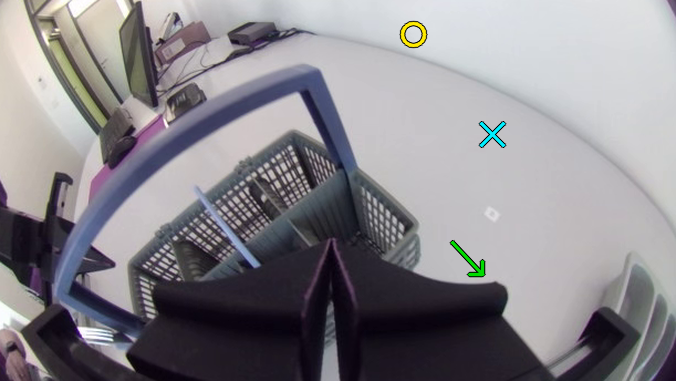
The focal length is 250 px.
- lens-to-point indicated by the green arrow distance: 0.227 m
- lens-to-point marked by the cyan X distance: 0.332 m
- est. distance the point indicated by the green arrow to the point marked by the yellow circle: 0.500 m
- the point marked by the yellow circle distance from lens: 0.469 m
